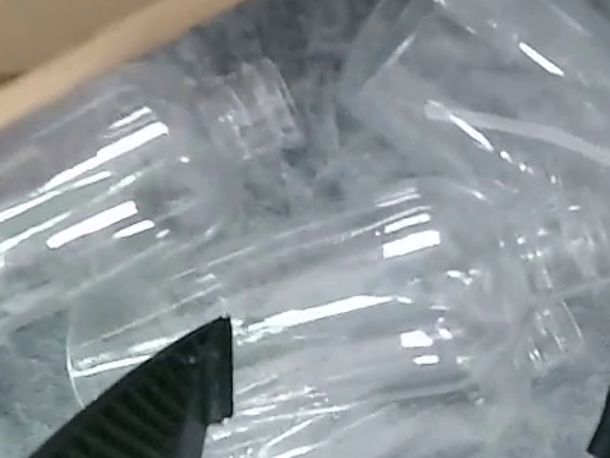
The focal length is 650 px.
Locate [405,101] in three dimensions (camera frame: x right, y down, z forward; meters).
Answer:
(0.024, -0.030, 0.155)

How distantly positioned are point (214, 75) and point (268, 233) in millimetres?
42

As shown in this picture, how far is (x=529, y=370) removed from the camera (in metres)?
0.186

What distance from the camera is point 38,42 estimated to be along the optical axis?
0.153 meters

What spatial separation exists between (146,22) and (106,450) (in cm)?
6.3

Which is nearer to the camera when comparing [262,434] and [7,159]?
[7,159]

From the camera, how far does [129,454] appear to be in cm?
9.5

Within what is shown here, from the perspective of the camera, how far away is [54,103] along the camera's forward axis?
0.155m

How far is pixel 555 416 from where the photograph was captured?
19.2 centimetres

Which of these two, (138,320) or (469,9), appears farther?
(138,320)

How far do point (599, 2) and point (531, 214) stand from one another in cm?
5.2

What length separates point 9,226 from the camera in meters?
0.168

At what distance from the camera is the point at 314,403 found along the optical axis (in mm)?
191

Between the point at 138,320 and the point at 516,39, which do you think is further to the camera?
the point at 138,320

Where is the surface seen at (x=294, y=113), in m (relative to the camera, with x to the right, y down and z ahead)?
(-0.003, -0.028, 0.157)

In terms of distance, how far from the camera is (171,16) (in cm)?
9.7

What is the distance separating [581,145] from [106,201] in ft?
0.389

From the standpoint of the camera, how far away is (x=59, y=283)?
0.175 metres

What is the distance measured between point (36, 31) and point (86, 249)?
5.5 cm

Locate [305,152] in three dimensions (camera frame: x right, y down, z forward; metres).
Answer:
(0.000, -0.019, 0.161)
